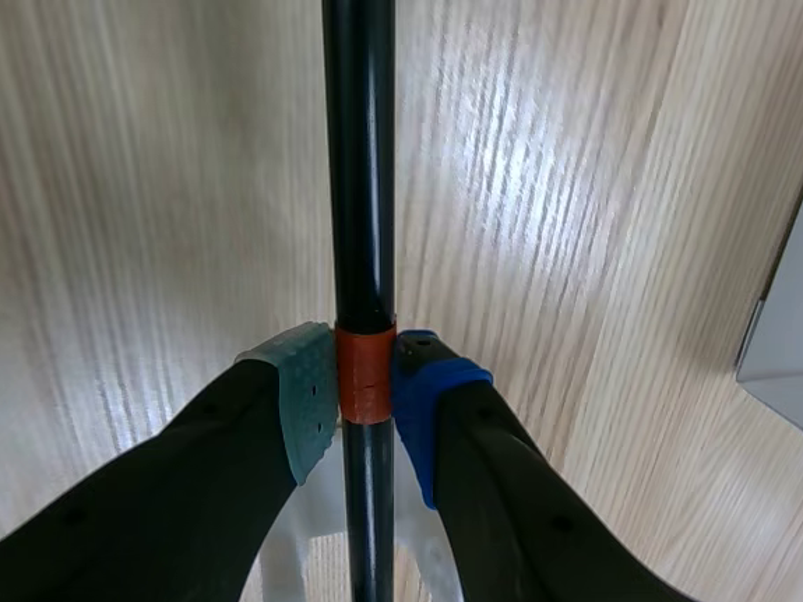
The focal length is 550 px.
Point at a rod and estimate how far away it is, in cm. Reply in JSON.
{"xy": [359, 183], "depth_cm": 9.1}
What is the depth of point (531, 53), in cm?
13.3
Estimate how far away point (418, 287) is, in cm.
15.7
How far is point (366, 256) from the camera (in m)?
0.10
